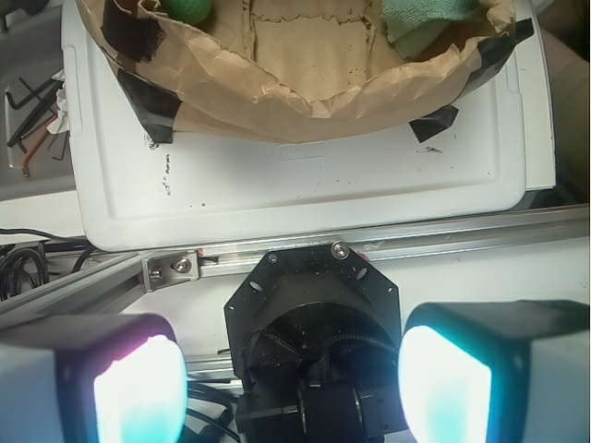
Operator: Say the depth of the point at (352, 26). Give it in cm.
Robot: The camera is 26.1 cm from the point at (352, 26).
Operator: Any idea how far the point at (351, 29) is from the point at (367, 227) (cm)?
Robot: ~17.8 cm
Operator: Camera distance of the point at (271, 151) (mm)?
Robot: Its depth is about 277 mm.
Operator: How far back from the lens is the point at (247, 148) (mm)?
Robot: Estimated at 278 mm.
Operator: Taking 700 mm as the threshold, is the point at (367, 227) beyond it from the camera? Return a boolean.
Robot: false
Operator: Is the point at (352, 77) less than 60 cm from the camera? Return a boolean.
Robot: true
